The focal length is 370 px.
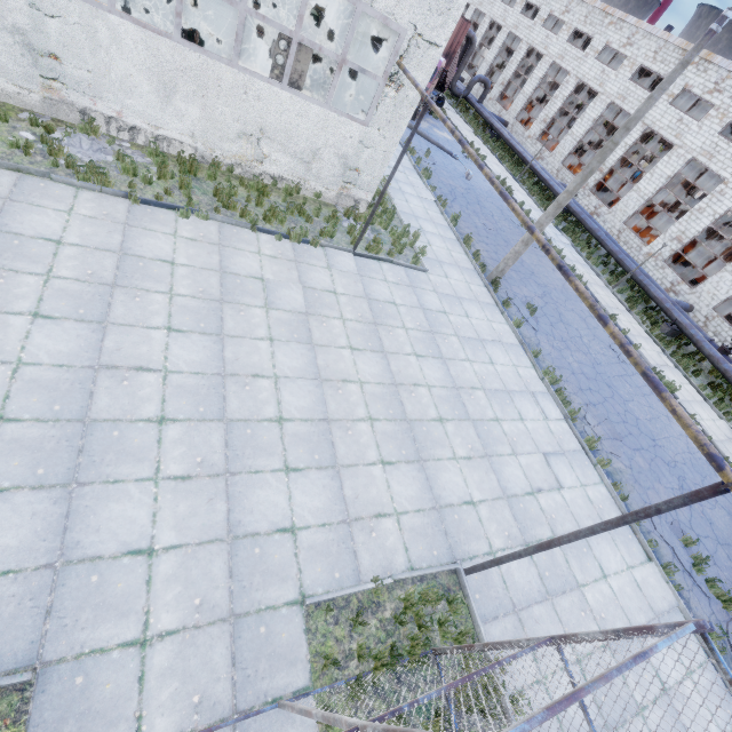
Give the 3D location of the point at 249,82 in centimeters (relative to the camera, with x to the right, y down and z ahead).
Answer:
(-311, -759, 981)

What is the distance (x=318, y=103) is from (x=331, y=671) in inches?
516

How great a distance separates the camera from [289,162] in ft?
38.4

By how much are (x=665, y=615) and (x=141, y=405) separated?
469 inches

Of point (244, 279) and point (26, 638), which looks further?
point (244, 279)

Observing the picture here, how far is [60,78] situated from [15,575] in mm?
10989

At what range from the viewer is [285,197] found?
11.7 meters

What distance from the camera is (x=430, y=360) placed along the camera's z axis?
1021cm

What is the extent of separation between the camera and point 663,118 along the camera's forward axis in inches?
1019

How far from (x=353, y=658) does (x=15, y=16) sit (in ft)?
46.4

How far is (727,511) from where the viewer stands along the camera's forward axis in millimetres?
12375

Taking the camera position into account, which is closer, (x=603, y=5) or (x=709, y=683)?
(x=709, y=683)

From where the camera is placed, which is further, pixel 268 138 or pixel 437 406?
pixel 268 138

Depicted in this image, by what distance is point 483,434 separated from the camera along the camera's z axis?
9.34m

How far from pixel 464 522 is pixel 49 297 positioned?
888 cm

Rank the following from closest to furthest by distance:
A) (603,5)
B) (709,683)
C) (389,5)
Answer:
1. (709,683)
2. (389,5)
3. (603,5)

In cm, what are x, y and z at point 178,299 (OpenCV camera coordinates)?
(-394, -141, 771)

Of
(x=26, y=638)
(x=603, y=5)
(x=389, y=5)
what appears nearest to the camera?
(x=26, y=638)

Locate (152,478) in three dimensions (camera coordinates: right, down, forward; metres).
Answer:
(-3.21, 1.70, 5.51)

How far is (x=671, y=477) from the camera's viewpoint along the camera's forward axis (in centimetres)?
1212

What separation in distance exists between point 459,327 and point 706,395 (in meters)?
15.3

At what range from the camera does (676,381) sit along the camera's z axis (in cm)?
1767

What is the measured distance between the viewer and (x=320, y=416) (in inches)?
295
